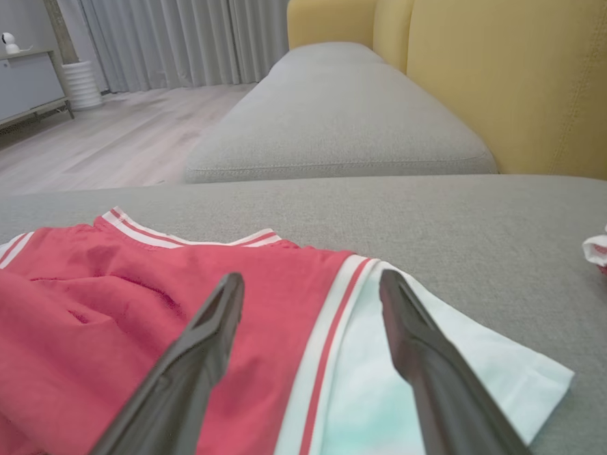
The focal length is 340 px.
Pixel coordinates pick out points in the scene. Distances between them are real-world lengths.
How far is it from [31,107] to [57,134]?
0.277 metres

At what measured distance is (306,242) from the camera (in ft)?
0.879

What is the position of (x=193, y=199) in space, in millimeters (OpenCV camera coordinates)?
(-116, -29, 361)

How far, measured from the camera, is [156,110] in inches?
103.82

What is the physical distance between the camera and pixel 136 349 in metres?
0.155

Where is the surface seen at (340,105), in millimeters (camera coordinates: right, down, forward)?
(79, -262, 750)

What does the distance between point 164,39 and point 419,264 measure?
383.0 cm

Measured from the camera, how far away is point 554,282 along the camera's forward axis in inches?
8.49

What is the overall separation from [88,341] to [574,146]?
0.604m

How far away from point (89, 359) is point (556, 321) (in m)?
0.247

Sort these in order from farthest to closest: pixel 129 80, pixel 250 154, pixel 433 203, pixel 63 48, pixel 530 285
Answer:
pixel 129 80 > pixel 63 48 > pixel 250 154 > pixel 433 203 > pixel 530 285

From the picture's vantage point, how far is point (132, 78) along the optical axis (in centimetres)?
351.3

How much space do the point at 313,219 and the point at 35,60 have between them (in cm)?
292.5

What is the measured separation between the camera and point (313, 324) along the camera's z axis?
0.175m

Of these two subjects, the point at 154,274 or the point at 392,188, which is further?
the point at 392,188

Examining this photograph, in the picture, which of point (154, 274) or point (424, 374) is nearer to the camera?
point (424, 374)

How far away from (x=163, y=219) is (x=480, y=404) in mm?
313

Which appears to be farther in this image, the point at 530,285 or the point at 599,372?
the point at 530,285

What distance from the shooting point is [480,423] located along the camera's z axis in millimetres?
58

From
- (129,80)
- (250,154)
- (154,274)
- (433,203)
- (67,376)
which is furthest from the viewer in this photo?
(129,80)

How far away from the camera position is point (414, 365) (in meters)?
0.077

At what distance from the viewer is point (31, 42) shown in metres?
2.582

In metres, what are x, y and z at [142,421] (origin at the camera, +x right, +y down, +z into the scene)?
(-0.030, 0.037, 0.061)
